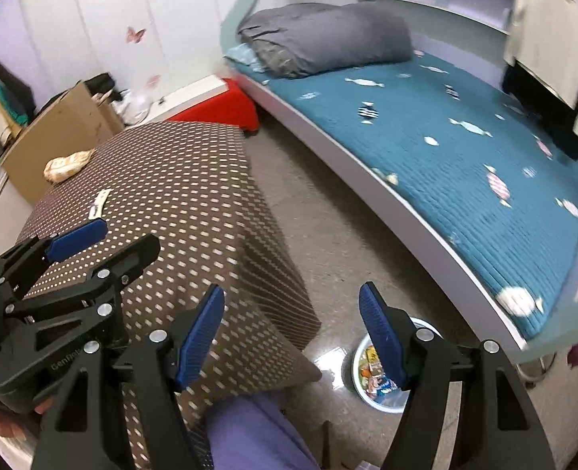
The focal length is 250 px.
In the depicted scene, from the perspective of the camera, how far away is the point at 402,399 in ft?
1.897

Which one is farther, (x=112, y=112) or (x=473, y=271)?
(x=112, y=112)

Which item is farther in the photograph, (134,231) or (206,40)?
(206,40)

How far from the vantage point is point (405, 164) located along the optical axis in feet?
1.947

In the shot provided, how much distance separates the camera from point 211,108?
1176mm

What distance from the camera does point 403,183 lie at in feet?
1.847

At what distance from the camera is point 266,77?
1.028 metres

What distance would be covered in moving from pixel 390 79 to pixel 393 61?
0.933 ft

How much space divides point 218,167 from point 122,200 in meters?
0.139

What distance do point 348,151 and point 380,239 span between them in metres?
0.432

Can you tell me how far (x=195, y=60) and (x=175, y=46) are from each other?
0.175m

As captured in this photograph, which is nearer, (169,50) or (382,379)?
(382,379)

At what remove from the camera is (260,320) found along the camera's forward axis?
0.223m

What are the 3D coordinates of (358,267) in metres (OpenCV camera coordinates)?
(0.267, 0.124, 0.917)

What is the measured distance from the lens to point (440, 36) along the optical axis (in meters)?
0.952

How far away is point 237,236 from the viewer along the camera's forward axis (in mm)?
208

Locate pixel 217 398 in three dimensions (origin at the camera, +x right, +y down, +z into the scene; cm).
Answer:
(-5.2, 12.0, 14.6)
